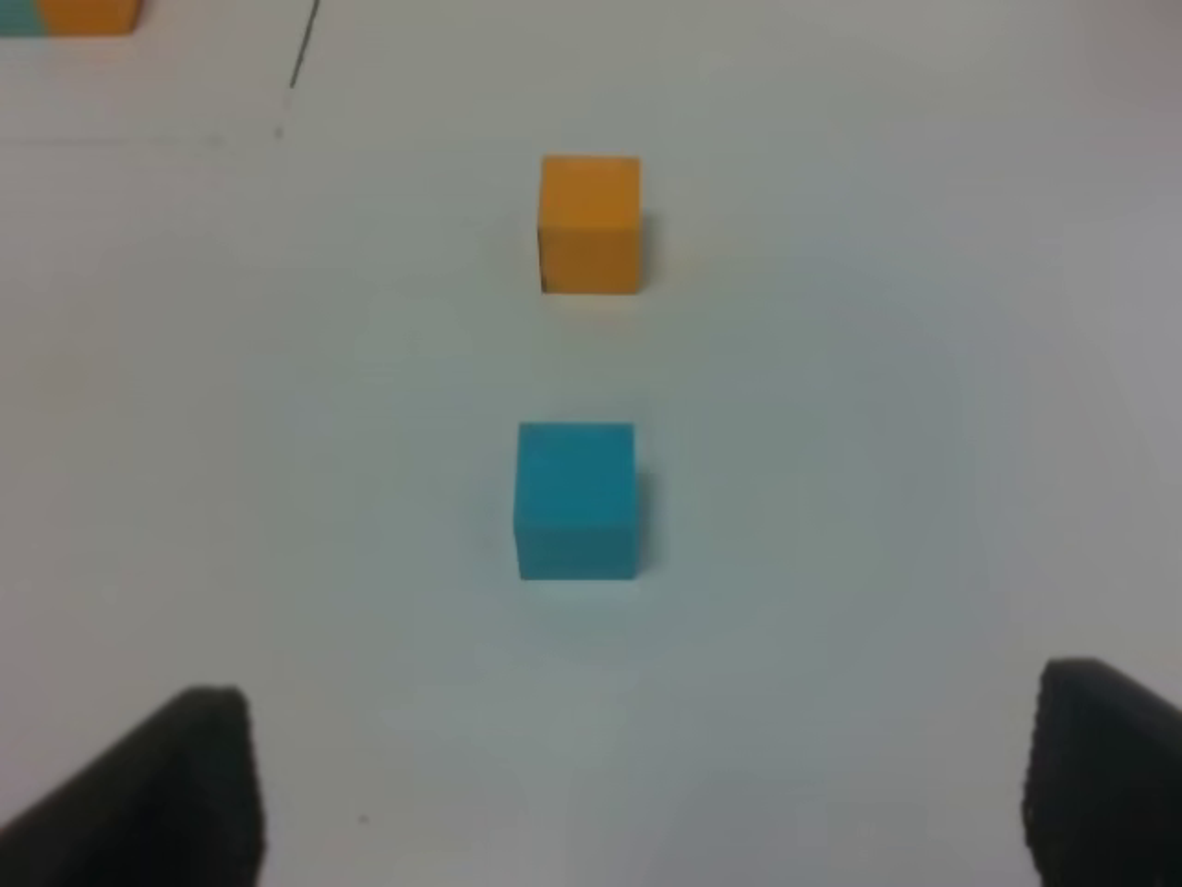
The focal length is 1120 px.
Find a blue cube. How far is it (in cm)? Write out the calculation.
Position in the image: (577, 501)
Edges: (576, 424), (576, 579)
Apparent span = 579 - 424 = 155 px
Real span ≈ 5.6 cm
Depth = focal length · real span / apparent span = 1120 · 5.6 / 155 = 40.5 cm
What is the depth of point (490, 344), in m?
0.471
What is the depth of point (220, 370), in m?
0.462
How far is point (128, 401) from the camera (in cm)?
45.2
